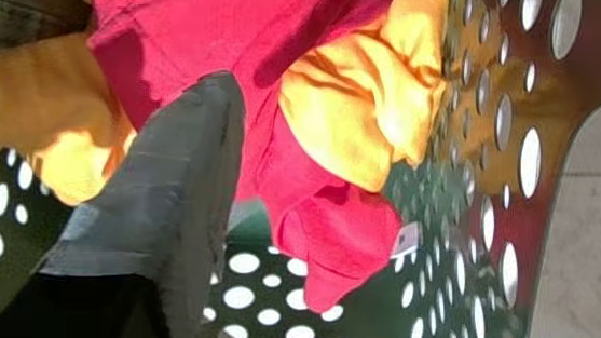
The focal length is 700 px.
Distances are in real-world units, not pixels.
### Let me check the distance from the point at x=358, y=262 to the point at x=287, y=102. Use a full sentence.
In the real scene, the point at x=358, y=262 and the point at x=287, y=102 are separated by 8.3 cm, point to point.

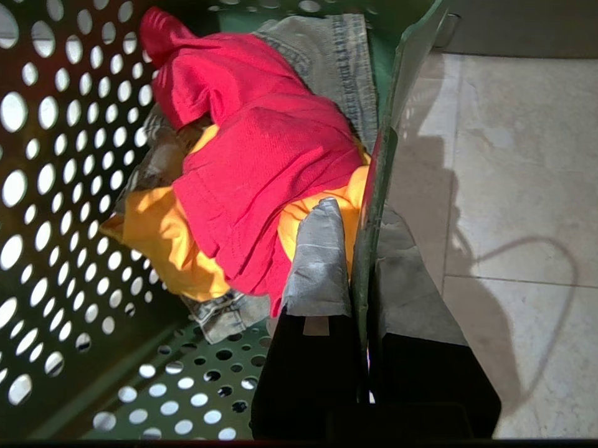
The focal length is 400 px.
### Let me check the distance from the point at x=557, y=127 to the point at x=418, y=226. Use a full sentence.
In the real scene, the point at x=557, y=127 and the point at x=418, y=226 are separated by 28.8 cm, point to point.

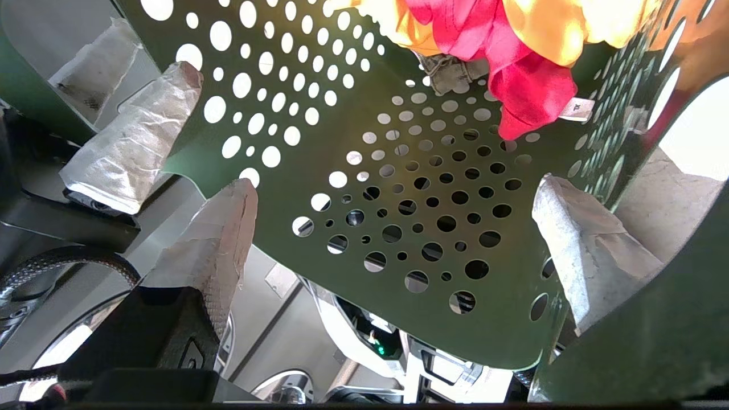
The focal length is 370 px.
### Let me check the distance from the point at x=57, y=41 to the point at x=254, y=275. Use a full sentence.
In the real scene, the point at x=57, y=41 and the point at x=254, y=275 are separated by 87.7 cm, point to point.

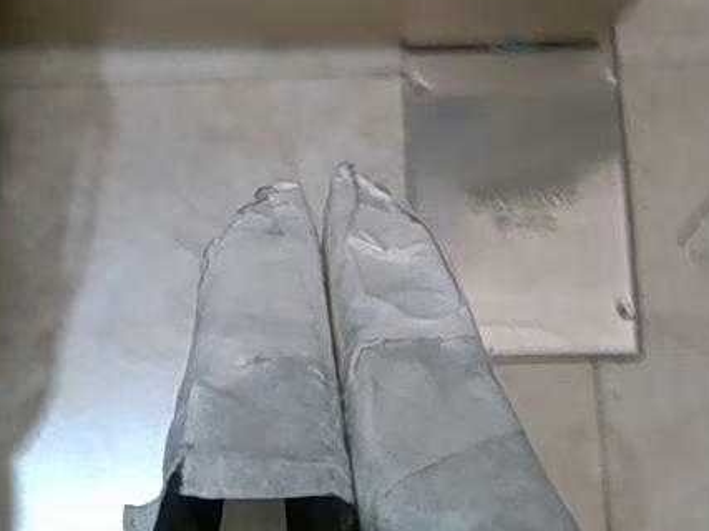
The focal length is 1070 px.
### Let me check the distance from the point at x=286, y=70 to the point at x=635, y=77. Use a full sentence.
In the real scene, the point at x=286, y=70 and the point at x=635, y=77 are separated by 24.8 cm, point to point.

